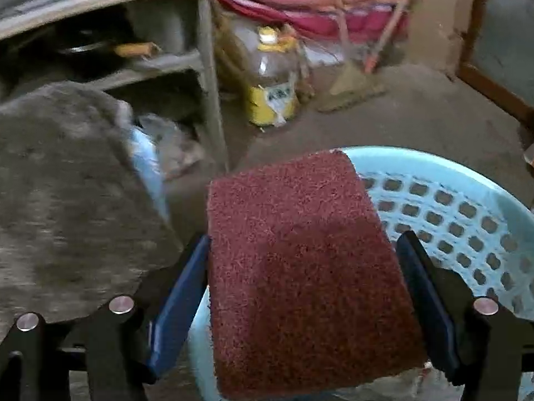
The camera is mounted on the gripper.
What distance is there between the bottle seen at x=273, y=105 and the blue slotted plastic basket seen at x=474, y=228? Around 832 millimeters, point to point.
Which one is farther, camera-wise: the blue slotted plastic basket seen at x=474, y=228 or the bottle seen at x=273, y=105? That's the bottle.
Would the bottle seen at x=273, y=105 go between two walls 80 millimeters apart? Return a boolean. False
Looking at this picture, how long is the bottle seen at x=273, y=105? close to 302 millimeters
